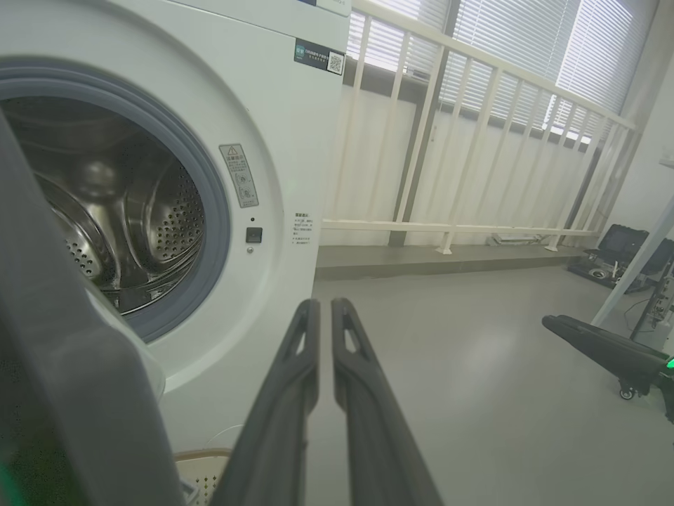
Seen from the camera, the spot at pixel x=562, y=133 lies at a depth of 174.3 cm.
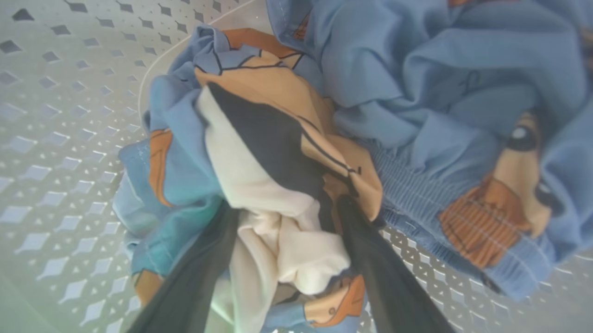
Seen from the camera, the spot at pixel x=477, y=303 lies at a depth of 14.1 cm.
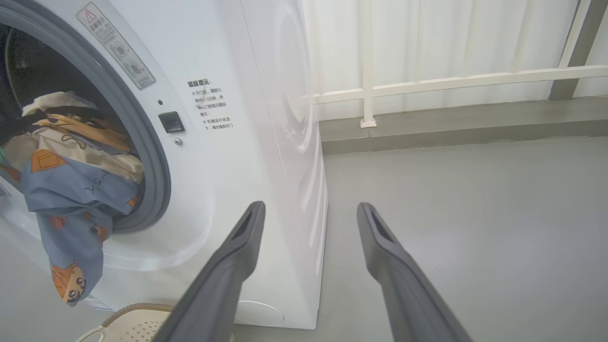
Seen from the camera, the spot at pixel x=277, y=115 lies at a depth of 27.8 cm.
